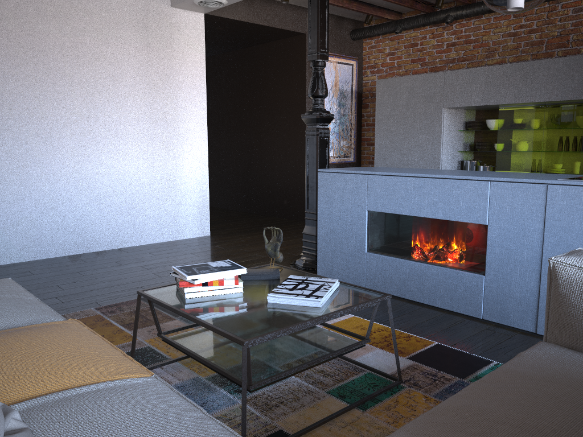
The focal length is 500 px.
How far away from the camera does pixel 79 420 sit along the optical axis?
3.66 feet

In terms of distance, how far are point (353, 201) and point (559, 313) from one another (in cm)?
203

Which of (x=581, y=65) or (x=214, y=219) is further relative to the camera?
(x=214, y=219)

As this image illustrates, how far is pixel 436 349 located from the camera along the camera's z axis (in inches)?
99.6

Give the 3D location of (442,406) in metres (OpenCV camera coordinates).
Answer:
(0.38, 0.47, 1.28)

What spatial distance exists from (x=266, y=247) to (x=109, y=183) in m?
2.97

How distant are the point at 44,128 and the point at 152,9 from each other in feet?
5.27

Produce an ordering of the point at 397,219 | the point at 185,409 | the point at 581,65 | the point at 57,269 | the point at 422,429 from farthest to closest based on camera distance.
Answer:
1. the point at 581,65
2. the point at 57,269
3. the point at 397,219
4. the point at 185,409
5. the point at 422,429

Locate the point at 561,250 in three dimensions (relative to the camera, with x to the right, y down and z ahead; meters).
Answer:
(1.38, 0.15, 2.58)

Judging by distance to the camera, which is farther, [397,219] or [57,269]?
[57,269]

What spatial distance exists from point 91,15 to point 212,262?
3.49m

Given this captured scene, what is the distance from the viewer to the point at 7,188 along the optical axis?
4334 mm

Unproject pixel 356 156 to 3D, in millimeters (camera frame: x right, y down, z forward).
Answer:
(943, -941, 7305)

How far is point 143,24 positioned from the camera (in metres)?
4.97

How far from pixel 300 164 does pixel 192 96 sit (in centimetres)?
185

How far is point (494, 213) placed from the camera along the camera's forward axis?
2827mm

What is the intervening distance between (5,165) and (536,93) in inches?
191

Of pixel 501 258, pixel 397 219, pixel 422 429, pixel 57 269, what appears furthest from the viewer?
pixel 57 269

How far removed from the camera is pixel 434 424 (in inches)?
46.6

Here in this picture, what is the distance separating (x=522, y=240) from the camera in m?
2.72

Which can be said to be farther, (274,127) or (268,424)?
(274,127)

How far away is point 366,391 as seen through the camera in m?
2.09

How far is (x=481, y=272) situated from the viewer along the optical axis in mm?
2939
